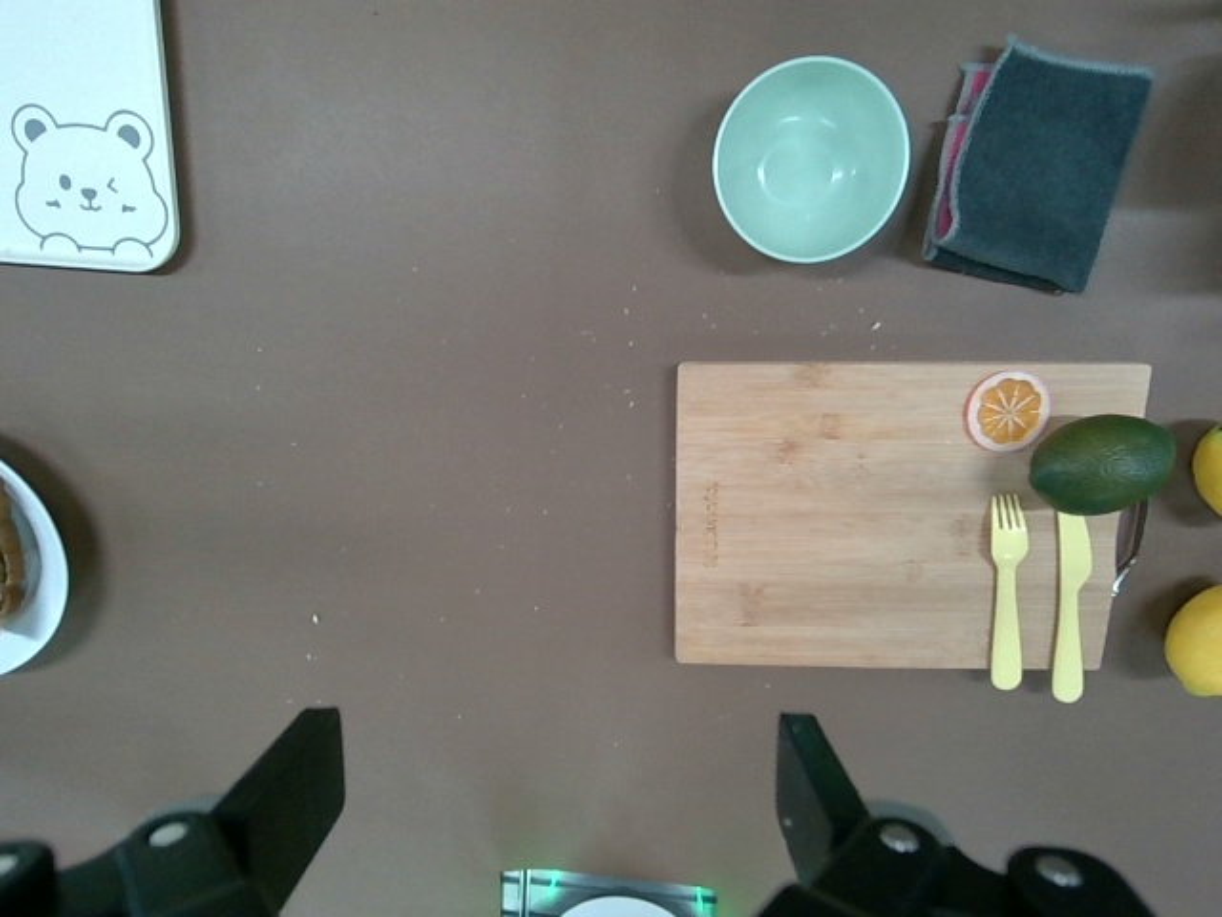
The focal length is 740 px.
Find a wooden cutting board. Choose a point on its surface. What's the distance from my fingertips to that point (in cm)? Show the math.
Where the fingertips would meet: pixel (567, 730), depth ≈ 16.4 cm
Wooden cutting board: pixel (833, 482), depth ≈ 54.1 cm
Ahead = object depth − fingertip depth = 54.1 − 16.4 = 37.7 cm
Right of the fingertips ≈ 17.0 cm
Down from the fingertips ≈ -4.5 cm
Straight-line distance = √(ahead² + right² + down²) = √(37.7² + 17.0² + (-4.5)²) = 41.6 cm
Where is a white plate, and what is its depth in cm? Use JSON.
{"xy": [27, 629], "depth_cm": 61.2}
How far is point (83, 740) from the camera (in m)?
0.665
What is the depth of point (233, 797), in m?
0.116
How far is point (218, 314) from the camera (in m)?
0.559
